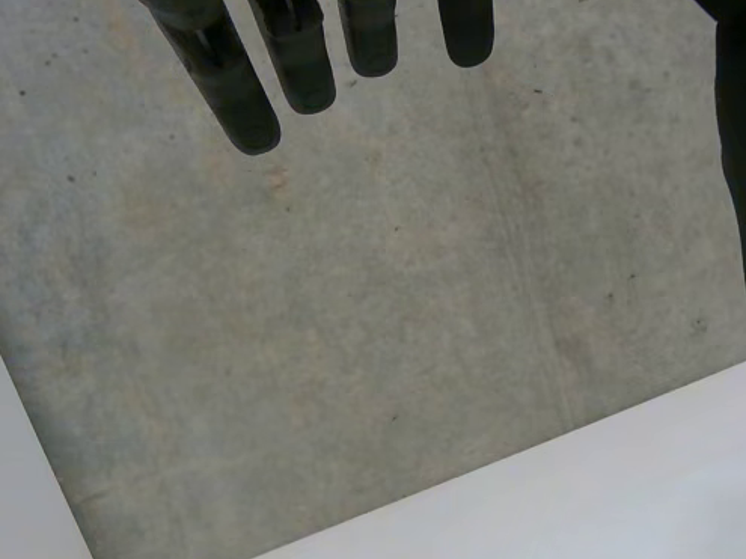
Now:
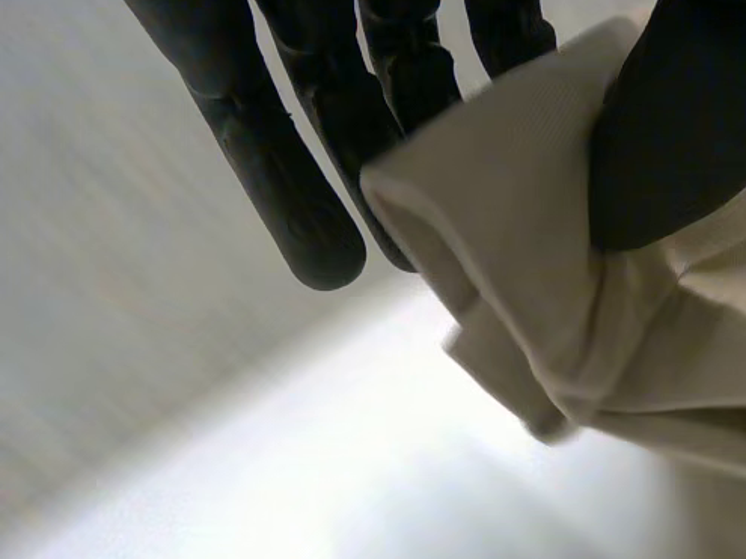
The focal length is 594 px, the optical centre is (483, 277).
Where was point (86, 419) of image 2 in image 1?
[253, 498]
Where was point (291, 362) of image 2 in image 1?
[411, 490]
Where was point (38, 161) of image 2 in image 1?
[278, 305]
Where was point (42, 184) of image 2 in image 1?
[276, 321]
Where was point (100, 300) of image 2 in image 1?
[288, 411]
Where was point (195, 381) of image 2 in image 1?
[335, 488]
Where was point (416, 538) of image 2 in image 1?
out of view
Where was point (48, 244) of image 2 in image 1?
[267, 364]
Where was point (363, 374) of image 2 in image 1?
[468, 524]
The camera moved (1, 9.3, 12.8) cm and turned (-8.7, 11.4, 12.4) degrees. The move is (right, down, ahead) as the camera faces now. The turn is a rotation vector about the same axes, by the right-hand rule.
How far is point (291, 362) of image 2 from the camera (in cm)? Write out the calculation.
Match in image 1: (411, 490)
Lens distortion: small
With the camera's turn undone = (411, 490) rotated by (8.7, -11.4, -12.4) degrees = (332, 422)
Shift in y = 422 - 362 = 60 px
Pixels from centre = 422 - 277 = 145 px
Depth = (focal length × move down - pixels from centre × move ahead) / shift = (594 × 9.3 - 145 × 12.8) / 60 = (5524.2 - 1856) / 60 = 3668.2 / 60 = 61.1 cm
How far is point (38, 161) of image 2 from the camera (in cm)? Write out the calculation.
Match in image 1: (278, 305)
Lens distortion: small
With the camera's turn undone = (278, 305) rotated by (8.7, -11.4, -12.4) degrees = (137, 275)
Shift in y = 275 - 161 = 114 px
Pixels from centre = 275 - 277 = -2 px
Depth = (focal length × move down - pixels from centre × move ahead) / shift = (594 × 9.3 - (-2) × 12.8) / 114 = (5524.2 - (-25.6)) / 114 = 5549.8 / 114 = 48.7 cm
